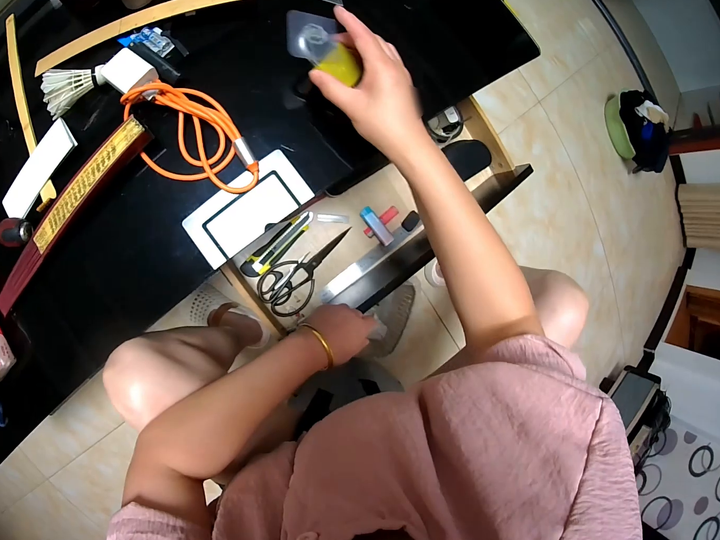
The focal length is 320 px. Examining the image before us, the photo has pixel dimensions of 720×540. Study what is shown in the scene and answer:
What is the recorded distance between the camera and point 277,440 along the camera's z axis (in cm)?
39.1

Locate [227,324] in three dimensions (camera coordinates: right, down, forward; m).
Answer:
(-0.279, 0.118, 0.638)

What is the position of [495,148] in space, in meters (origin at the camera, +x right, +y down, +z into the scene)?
(0.287, -0.245, 0.594)

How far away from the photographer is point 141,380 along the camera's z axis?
0.822 feet

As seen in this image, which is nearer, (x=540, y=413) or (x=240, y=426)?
(x=540, y=413)

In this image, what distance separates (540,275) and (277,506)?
45.3 cm

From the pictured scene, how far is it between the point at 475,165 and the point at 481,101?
1.425 ft

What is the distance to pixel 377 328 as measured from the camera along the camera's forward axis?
759 millimetres

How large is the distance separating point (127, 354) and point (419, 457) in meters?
0.29

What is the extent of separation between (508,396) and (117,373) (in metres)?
0.35

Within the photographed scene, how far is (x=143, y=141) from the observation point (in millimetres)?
260

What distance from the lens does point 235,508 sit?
0.19 metres

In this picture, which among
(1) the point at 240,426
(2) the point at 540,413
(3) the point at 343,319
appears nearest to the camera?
(2) the point at 540,413

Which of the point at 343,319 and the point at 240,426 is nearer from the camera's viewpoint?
the point at 240,426

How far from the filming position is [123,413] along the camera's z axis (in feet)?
0.80

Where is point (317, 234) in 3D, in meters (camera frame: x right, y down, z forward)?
(-0.075, -0.063, 0.569)

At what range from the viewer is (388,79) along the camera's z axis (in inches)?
9.74

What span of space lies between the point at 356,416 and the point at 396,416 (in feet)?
0.13

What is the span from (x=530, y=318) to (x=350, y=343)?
22.1cm

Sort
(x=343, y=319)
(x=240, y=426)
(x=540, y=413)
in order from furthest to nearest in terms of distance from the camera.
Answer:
(x=343, y=319)
(x=240, y=426)
(x=540, y=413)

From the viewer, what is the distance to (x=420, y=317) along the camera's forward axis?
0.85 meters

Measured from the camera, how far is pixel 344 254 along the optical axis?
590mm
